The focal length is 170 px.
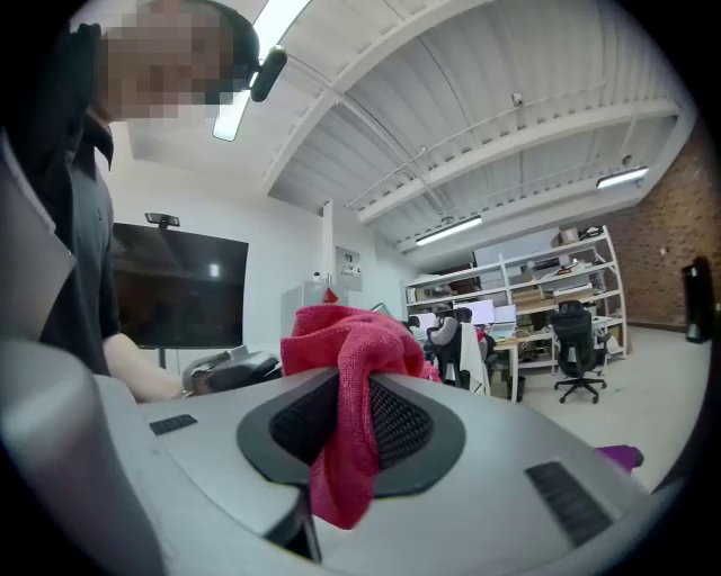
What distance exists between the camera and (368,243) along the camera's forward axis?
279.8 centimetres

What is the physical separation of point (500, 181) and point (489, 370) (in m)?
2.573

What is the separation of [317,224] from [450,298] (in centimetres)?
249.7

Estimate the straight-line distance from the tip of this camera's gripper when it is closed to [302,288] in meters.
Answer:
1.397

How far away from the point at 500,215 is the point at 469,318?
2.339m

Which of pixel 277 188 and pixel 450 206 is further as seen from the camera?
pixel 450 206

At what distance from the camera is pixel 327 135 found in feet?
4.590

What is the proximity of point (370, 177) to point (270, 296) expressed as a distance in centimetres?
191.4

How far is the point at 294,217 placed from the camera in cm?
209.3

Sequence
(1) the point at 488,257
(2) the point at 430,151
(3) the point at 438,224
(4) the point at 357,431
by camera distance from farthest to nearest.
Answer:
(1) the point at 488,257 > (3) the point at 438,224 > (2) the point at 430,151 > (4) the point at 357,431

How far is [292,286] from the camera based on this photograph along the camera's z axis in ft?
6.278

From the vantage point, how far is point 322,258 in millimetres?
2285

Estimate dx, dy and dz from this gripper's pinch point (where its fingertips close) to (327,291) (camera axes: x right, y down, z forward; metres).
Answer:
(-0.266, 0.013, 1.468)

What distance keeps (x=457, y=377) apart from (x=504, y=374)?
58.95 inches

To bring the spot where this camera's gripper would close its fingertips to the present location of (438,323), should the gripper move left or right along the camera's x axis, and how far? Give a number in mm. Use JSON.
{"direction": "right", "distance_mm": 788}

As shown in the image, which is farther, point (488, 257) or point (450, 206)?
point (488, 257)

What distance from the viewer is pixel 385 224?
3.095 meters

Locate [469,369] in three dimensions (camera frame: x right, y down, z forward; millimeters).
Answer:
(965, 726, 1207)

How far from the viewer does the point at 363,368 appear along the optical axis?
97 millimetres

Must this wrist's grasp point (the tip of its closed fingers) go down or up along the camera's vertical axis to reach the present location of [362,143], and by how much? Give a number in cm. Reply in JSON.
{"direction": "up", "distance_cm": 158.4}

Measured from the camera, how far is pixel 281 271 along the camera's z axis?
1.846 m

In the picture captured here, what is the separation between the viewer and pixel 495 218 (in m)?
2.482

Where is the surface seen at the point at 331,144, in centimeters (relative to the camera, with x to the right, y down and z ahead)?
(-26.4, -151.4, 151.0)

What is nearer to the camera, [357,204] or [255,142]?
[255,142]

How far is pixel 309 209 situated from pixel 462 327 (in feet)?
7.950

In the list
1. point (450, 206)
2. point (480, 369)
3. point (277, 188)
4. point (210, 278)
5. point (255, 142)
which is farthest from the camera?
point (450, 206)

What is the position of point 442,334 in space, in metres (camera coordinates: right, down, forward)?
(0.750, 0.436, 1.361)
